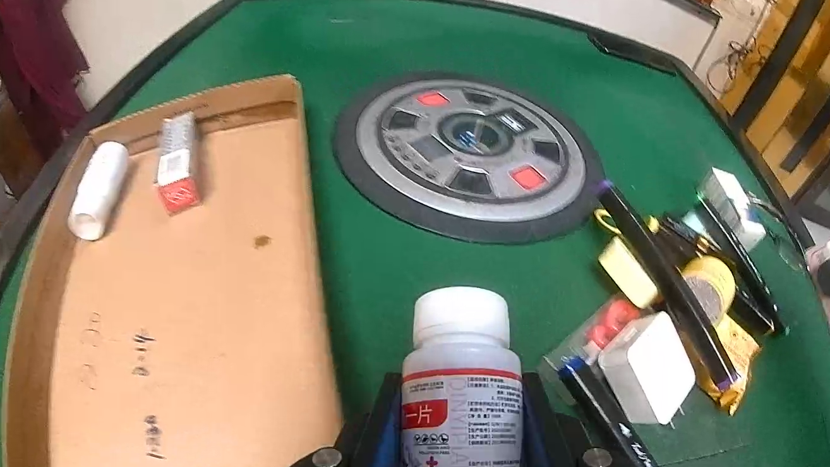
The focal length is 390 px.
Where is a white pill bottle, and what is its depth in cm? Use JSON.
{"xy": [462, 400], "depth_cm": 8.6}
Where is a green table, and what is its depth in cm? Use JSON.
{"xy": [464, 47], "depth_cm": 39.2}
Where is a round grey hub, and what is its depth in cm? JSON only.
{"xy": [469, 154], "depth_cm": 27.1}
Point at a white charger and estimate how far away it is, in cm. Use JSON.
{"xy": [647, 376], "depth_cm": 16.8}
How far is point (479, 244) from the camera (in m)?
0.23
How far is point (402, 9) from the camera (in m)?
0.45
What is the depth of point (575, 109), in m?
0.35
